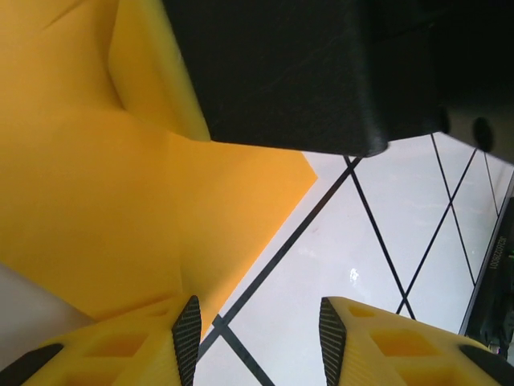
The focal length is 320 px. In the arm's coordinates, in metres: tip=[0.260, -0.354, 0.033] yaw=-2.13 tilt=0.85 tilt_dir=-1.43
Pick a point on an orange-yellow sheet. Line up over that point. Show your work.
Orange-yellow sheet: at (96, 202)
Spot straight below the gripper: (215, 294)
Error right in the picture: about -0.039 m
Error up in the picture: about 0.032 m
Picture right, in the arm's axes = (cos(yaw), sin(yaw)) = (cos(-2.13), sin(-2.13)) = (-0.531, -0.848)
Picture up, in the arm's axes = (-sin(yaw), cos(yaw)) = (0.848, -0.531)
Move = error right * picture right + error up * picture up = -0.039 * (-0.531, -0.848) + 0.032 * (0.848, -0.531) = (0.048, 0.016) m
New position = tip + move = (0.260, -0.354) + (0.048, 0.016) = (0.308, -0.338) m
Length of the move = sqrt(0.048^2 + 0.016^2) = 0.051 m
Lined up to begin with (within 0.02 m)? 0.051 >= 0.02, so no
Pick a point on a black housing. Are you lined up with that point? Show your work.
Black housing: at (305, 72)
Spot straight below the gripper: (215, 294)
Error right in the picture: about -0.019 m (measured parallel to the ground, though from here the point appears right of the landing spot)
Error up in the picture: about 0.055 m
Picture right, in the arm's axes = (cos(yaw), sin(yaw)) = (cos(-2.13), sin(-2.13)) = (-0.531, -0.848)
Picture up, in the arm's axes = (-sin(yaw), cos(yaw)) = (0.848, -0.531)
Move = error right * picture right + error up * picture up = -0.019 * (-0.531, -0.848) + 0.055 * (0.848, -0.531) = (0.057, -0.013) m
New position = tip + move = (0.260, -0.354) + (0.057, -0.013) = (0.317, -0.367) m
Length of the move = sqrt(0.057^2 + (-0.013)^2) = 0.058 m
Lined up (within 0.02 m)? 0.058 >= 0.02, so no
